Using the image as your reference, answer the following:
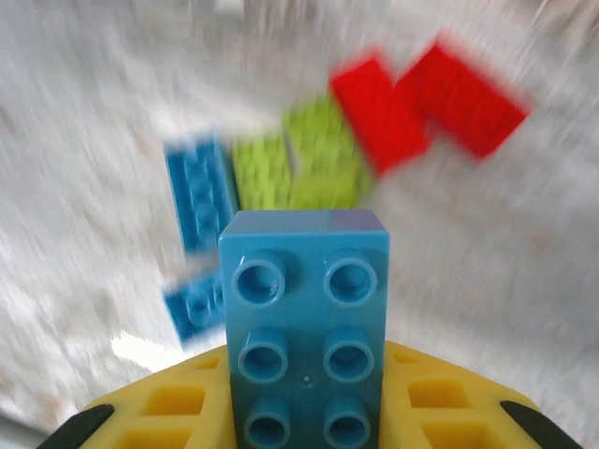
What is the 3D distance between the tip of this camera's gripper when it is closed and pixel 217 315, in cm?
11.2

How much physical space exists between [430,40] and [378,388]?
21.6cm

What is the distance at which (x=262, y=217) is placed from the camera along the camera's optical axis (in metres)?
0.076

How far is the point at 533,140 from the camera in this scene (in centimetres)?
20.6

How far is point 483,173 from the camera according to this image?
0.207 metres

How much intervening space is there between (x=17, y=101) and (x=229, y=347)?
270mm

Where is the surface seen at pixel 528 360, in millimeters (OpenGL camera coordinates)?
(122, -73, -194)

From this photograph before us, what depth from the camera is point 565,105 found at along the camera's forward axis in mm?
207

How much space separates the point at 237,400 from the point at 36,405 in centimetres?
22.2

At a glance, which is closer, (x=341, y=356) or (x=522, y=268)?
(x=341, y=356)

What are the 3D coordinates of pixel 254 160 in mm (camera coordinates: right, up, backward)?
(-27, 37, -212)

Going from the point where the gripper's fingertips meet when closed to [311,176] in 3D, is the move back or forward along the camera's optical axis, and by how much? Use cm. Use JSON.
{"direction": "forward", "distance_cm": 9.6}

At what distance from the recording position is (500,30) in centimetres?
21.5

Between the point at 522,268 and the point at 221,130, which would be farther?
the point at 221,130

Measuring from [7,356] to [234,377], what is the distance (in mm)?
233

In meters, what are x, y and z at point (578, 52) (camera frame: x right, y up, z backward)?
(0.161, 0.100, -0.209)

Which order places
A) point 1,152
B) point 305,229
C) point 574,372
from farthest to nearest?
point 1,152, point 574,372, point 305,229

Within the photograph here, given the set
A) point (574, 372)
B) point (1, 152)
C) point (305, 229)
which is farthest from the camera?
point (1, 152)

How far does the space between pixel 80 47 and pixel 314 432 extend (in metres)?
0.278

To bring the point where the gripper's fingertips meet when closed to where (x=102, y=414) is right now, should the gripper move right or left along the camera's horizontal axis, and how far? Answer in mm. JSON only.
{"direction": "left", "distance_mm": 34}

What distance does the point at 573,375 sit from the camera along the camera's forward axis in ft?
0.628

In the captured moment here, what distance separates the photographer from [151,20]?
23.9 centimetres

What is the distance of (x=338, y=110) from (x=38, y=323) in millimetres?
224

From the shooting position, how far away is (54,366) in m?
0.221

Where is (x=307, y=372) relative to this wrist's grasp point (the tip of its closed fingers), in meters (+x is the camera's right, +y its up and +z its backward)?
(0.000, 0.007, 0.023)

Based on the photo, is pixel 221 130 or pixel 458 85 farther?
pixel 221 130

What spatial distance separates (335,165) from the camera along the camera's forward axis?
20.5cm
